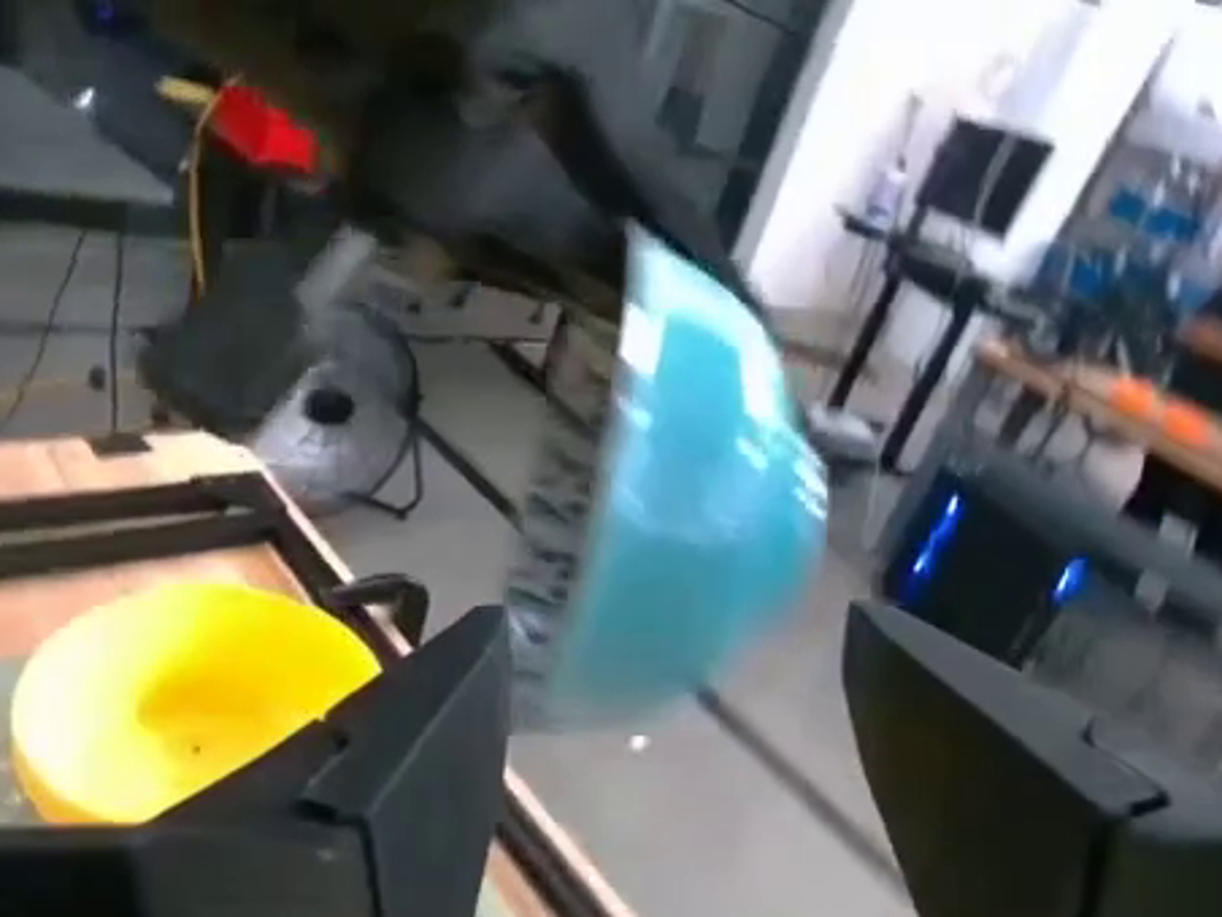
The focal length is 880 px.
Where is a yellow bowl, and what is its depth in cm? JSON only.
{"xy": [171, 685], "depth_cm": 33.4}
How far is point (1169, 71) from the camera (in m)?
3.827
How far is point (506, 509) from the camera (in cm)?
276.4
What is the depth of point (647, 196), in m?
0.194
